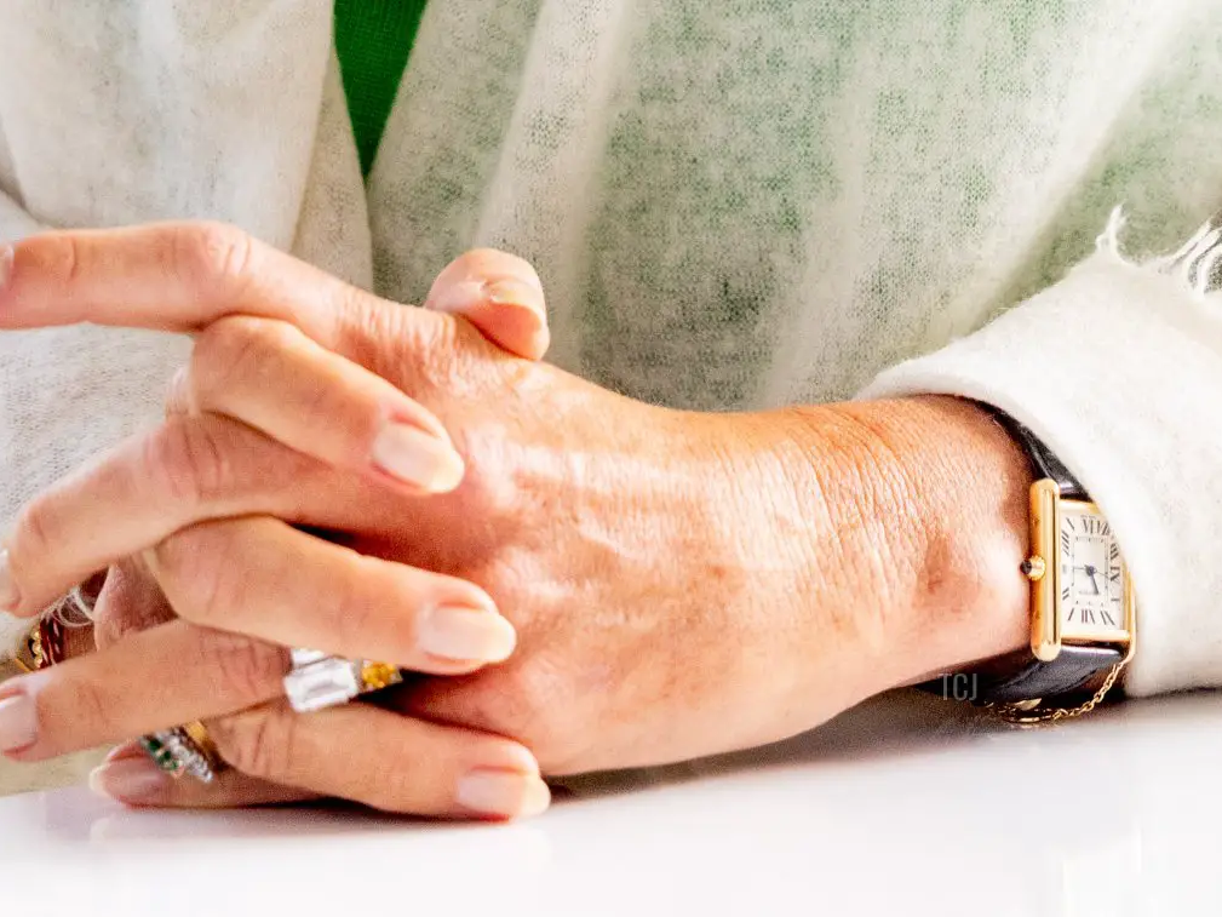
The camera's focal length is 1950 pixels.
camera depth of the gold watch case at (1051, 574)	33 cm
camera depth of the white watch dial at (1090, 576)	33 cm
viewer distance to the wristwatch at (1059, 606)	33 cm
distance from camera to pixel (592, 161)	39 cm
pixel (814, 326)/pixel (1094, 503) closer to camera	pixel (1094, 503)
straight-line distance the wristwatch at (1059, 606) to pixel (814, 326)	9 cm
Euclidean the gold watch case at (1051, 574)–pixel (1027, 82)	10 cm
